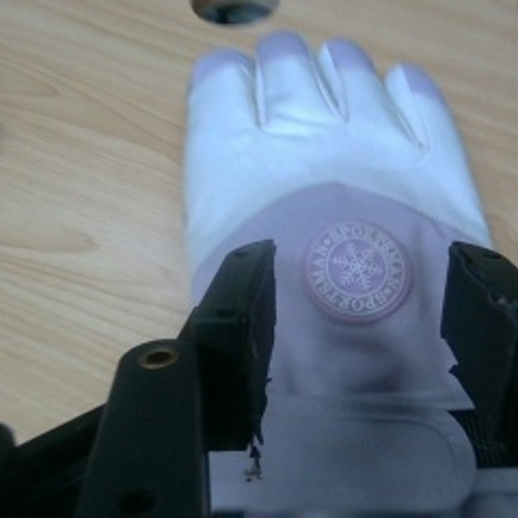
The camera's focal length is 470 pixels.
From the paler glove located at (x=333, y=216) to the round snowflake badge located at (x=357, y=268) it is 1.8 cm.
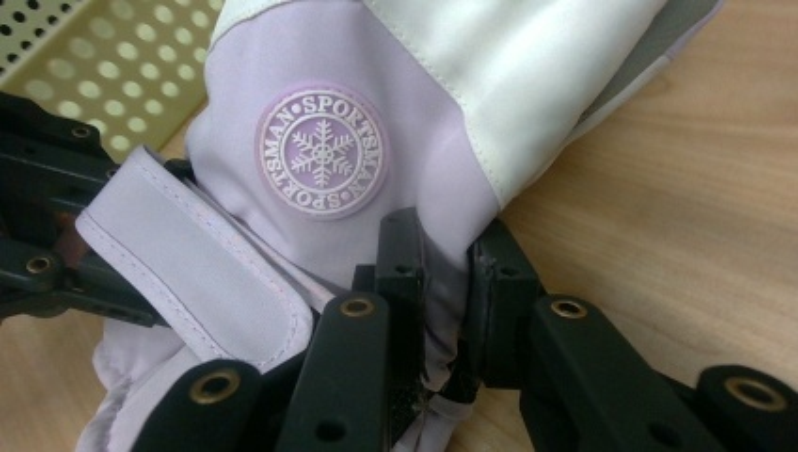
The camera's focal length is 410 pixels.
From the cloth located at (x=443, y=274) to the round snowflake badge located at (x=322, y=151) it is 3.7 cm.
